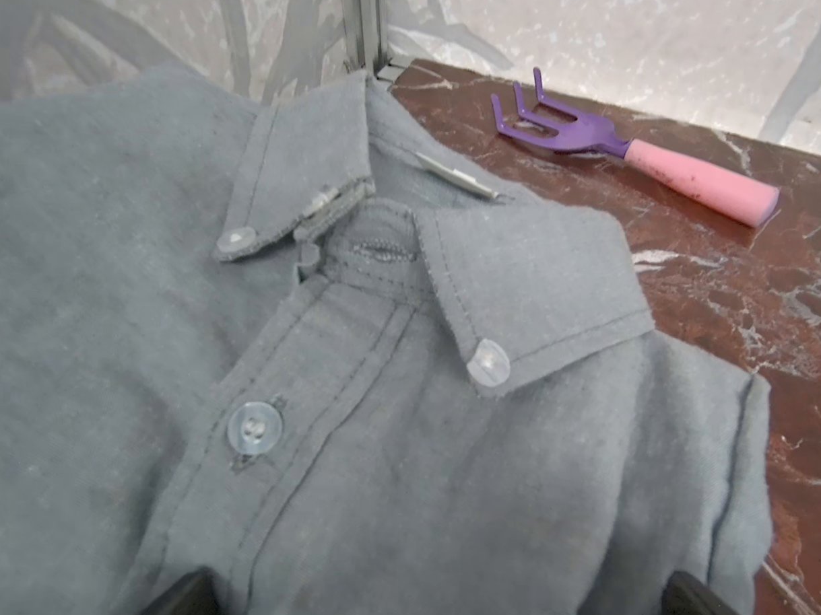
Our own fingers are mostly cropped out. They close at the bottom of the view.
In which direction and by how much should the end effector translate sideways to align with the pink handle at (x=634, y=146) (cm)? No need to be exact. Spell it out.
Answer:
fifteen centimetres right
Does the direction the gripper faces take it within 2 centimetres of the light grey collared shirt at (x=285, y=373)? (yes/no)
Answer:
no
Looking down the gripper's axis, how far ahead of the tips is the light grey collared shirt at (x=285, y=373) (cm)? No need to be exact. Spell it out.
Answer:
four centimetres
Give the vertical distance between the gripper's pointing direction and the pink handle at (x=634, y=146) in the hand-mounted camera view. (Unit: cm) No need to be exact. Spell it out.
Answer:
six centimetres up
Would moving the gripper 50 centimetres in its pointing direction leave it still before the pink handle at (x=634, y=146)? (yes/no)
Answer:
no
